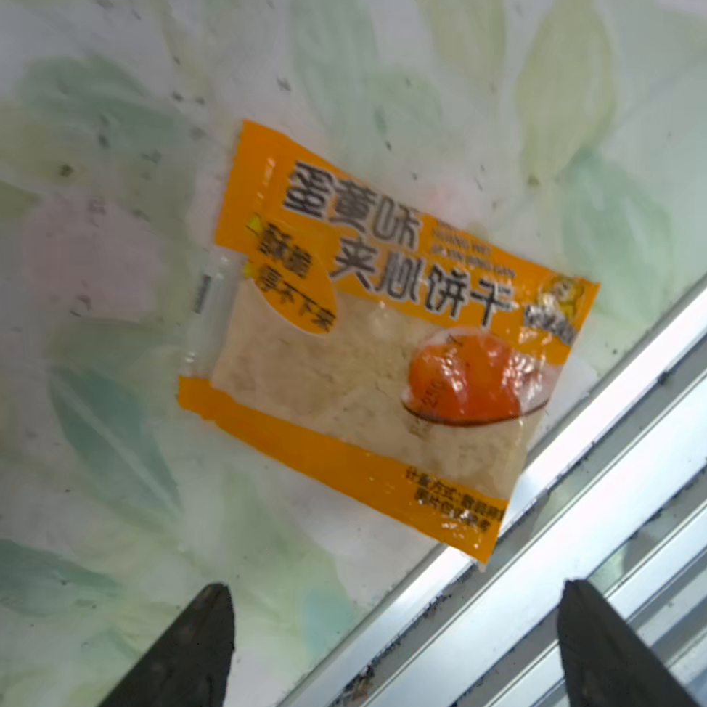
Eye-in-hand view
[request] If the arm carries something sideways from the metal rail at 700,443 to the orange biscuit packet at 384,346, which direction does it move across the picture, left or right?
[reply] Left
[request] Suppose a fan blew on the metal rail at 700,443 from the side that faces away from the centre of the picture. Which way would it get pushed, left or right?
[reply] Left
